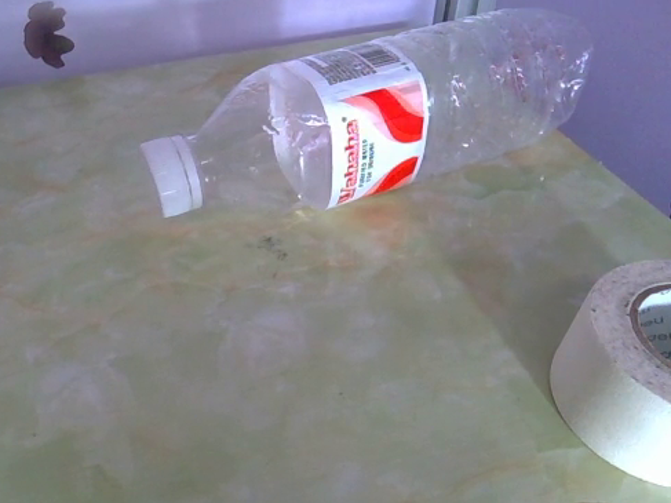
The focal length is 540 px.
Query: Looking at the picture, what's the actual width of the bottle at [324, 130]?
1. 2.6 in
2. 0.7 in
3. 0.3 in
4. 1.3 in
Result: 1
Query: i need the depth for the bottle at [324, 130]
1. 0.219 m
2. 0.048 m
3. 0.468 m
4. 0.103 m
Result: 1
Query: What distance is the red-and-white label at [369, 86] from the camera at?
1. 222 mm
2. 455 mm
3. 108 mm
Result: 1
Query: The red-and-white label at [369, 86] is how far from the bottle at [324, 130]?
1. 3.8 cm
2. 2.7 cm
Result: 2
